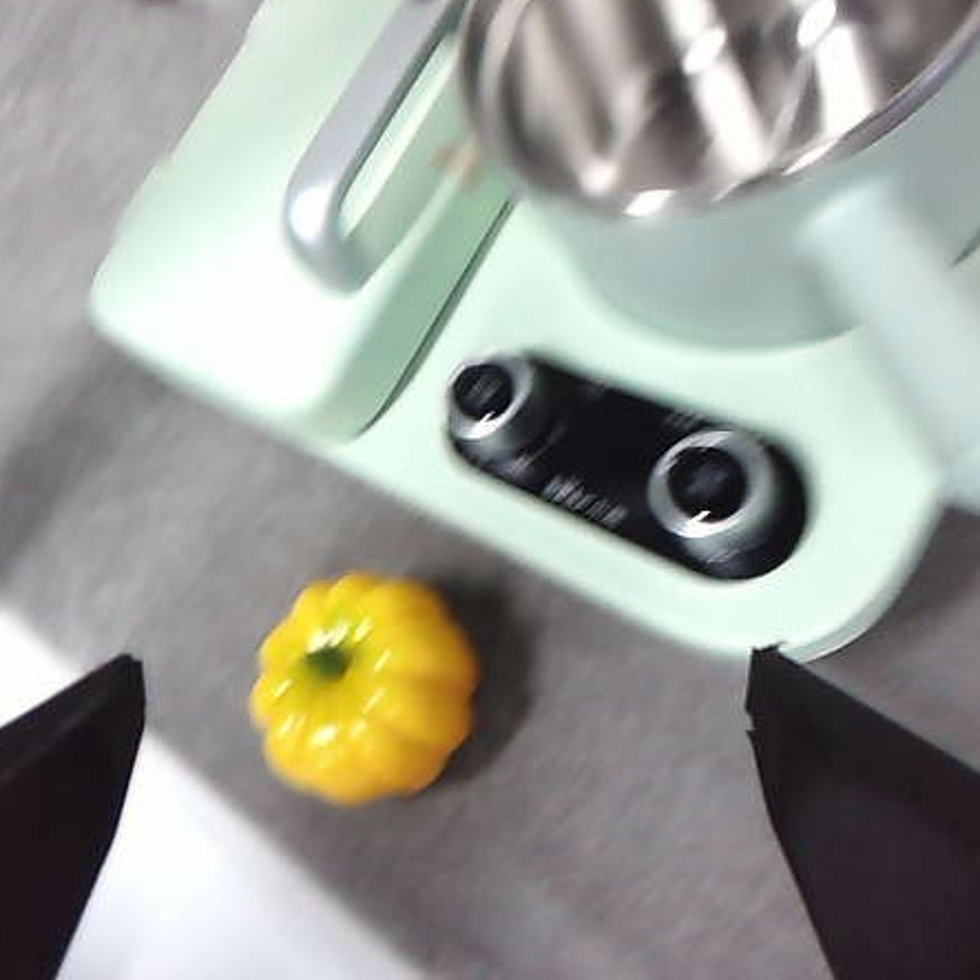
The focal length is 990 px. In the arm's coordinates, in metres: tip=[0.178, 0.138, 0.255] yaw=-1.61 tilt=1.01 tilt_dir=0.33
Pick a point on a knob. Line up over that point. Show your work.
Knob: at (715, 492)
Where the gripper would land: (830, 900)
Gap right in the image ≈ 0.001 m
Gap up in the image ≈ 0.100 m
Image right, in the arm's axes = (cos(yaw), sin(yaw)) = (cos(-1.61), sin(-1.61)) = (-0.039, -0.999)
Image up, in the arm's axes = (-sin(yaw), cos(yaw)) = (0.999, -0.039)
Move = gap right · image right + gap up · image up = 0.001 · (-0.039, -0.999) + 0.100 · (0.999, -0.039) = (0.100, -0.005) m
New position = tip + move = (0.178, 0.138) + (0.100, -0.005) = (0.278, 0.133) m
Distance to move = √(0.100² + (-0.005)²) = 0.100 m
Lined up to begin with (within 0.02 m)? 0.100 ≥ 0.02, so no
